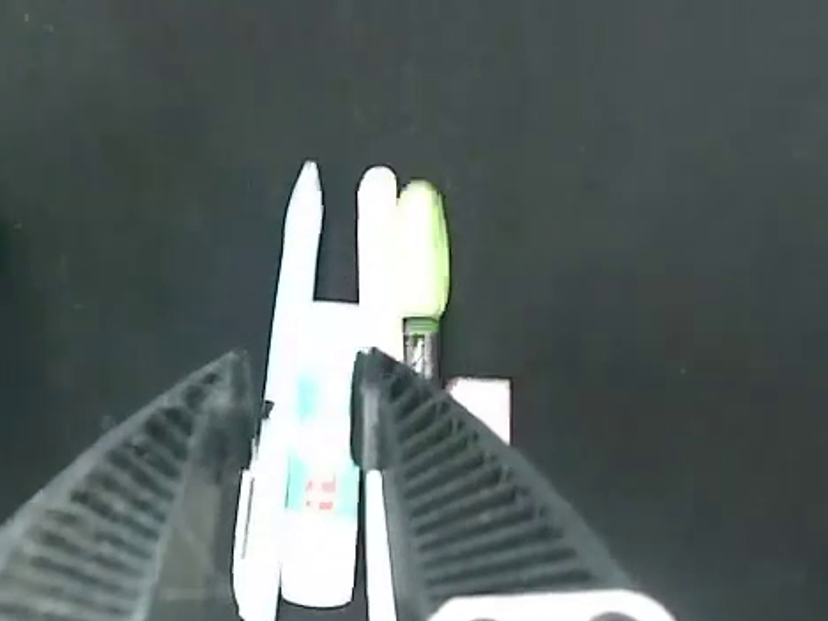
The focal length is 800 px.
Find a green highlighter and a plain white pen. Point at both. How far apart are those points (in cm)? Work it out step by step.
Green highlighter: at (421, 227), depth ≈ 26.4 cm
Plain white pen: at (379, 183), depth ≈ 27.1 cm
Offset in the image plane ≈ 2.1 cm
Depth offset = 27.1 − 26.4 = 0.7 cm
Total distance = √(offset in the image plane² + depth offset²) = √(2.1² + 0.7²) = 2.2 cm
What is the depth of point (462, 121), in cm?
28.3
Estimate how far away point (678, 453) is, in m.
0.259
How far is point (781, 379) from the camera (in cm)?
26.8
